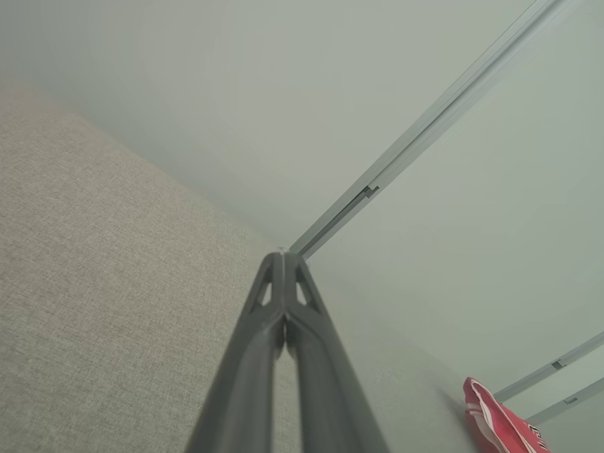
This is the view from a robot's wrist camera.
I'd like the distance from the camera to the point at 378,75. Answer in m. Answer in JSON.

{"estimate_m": 0.640}

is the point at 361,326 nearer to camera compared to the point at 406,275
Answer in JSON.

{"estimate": true}

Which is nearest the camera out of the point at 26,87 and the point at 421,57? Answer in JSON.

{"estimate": "point at 26,87"}

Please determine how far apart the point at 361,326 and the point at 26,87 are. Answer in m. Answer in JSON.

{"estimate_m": 0.512}

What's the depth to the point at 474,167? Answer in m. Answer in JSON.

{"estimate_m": 0.762}

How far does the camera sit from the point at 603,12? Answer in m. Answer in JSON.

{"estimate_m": 0.624}

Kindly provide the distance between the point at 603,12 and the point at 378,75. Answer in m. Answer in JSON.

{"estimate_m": 0.461}

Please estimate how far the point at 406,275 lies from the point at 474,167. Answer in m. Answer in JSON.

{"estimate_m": 0.325}

